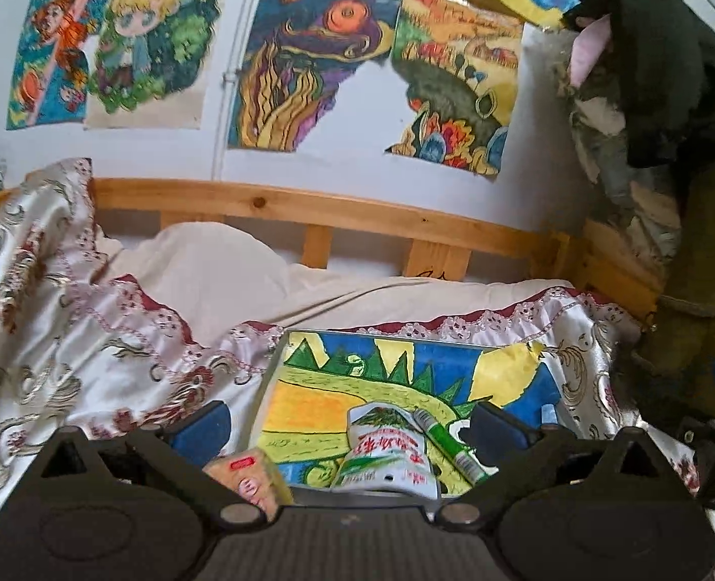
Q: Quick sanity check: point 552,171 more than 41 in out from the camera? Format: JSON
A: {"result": false}
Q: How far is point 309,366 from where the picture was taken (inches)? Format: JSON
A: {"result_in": 18.9}
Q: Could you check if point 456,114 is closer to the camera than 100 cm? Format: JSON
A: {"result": true}
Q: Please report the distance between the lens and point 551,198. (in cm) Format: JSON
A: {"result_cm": 73.0}
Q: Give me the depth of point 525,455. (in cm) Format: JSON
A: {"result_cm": 7.7}
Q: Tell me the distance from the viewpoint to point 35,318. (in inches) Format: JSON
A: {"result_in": 13.3}
